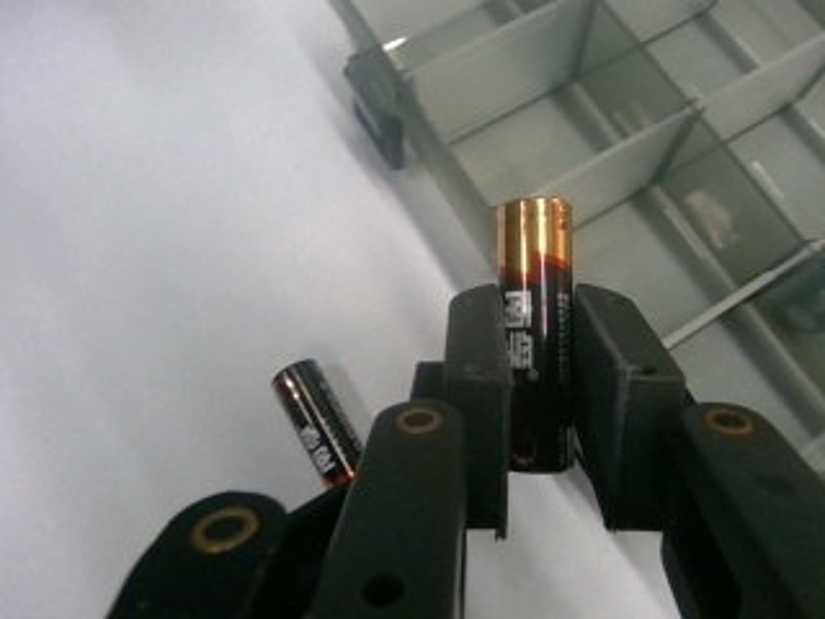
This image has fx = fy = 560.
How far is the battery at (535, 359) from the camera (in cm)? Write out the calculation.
Real span ≈ 4.7 cm
Edges: (534, 200), (537, 470)
Apparent span = √((537 − 534)² + (470 − 200)²) = 270 px
Distance from the camera = focal length × real span ÷ apparent span = 560 × 4.7 ÷ 270 = 9.7 cm
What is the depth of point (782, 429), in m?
0.167
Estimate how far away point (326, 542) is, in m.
0.067
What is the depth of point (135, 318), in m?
0.178
